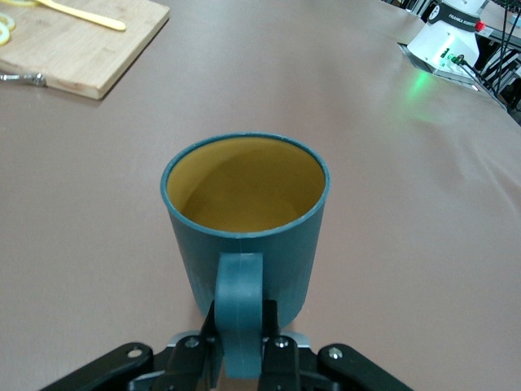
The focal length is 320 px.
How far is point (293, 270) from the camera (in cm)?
15.1
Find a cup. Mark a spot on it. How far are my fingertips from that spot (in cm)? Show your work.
Where the fingertips would meet: pixel (243, 318), depth ≈ 16.4 cm
Cup: pixel (245, 195), depth ≈ 20.2 cm
Forward = object depth − fingertip depth = 20.2 − 16.4 = 3.8 cm
Right of the fingertips ≈ -0.1 cm
Down from the fingertips ≈ -6.5 cm
Straight-line distance = √(forward² + right² + down²) = √(3.8² + (-0.1)² + (-6.5)²) = 7.5 cm
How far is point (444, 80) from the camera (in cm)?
88.4
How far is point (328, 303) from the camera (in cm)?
28.9
